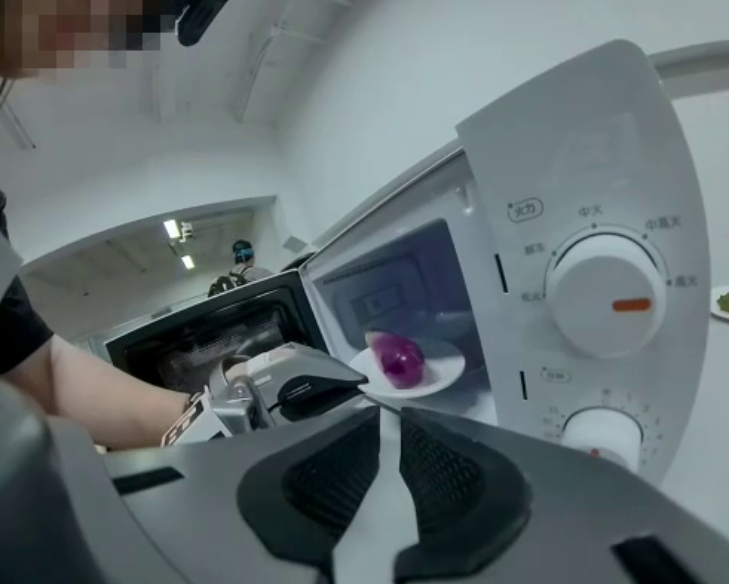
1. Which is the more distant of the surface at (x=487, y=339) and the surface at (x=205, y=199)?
surface at (x=205, y=199)
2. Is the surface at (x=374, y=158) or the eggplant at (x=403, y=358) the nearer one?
eggplant at (x=403, y=358)
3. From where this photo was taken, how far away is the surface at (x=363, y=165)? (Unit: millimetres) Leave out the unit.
1598
